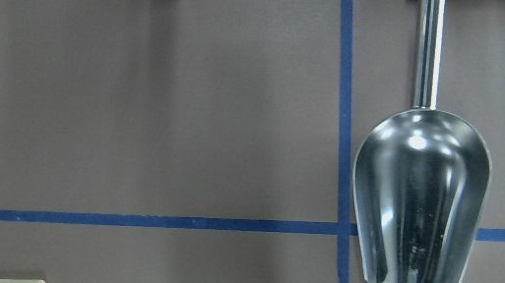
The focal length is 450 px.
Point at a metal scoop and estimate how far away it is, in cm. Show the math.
Location: (421, 172)
Endpoints: (378, 125), (489, 152)
Size in the image = √((489 - 378)² + (152 - 125)²) = 114 px
Physical size ≈ 8.0 cm
Depth = focal length · physical size / size in the image = 450 · 8.0 / 114 = 31.6 cm
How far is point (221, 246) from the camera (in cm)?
39.1
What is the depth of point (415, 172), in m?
0.336
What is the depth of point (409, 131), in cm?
33.2
